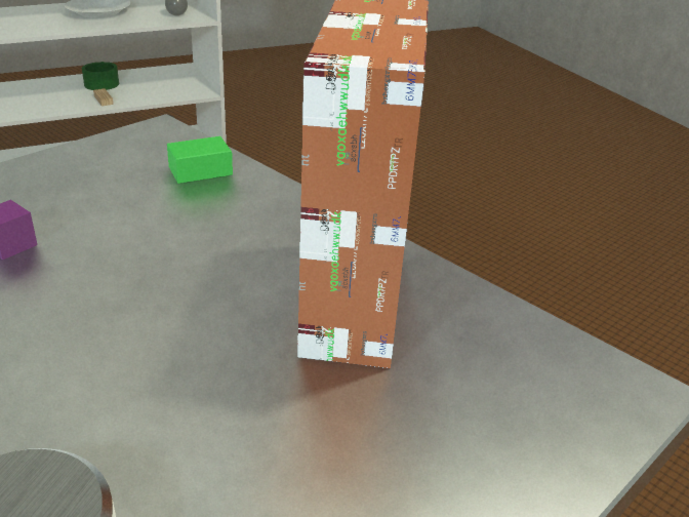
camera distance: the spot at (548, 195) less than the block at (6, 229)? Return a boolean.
False
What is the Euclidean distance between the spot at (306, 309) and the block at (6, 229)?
25.1 cm
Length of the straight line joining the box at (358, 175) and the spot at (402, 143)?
3.0 cm
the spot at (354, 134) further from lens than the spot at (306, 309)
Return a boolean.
False
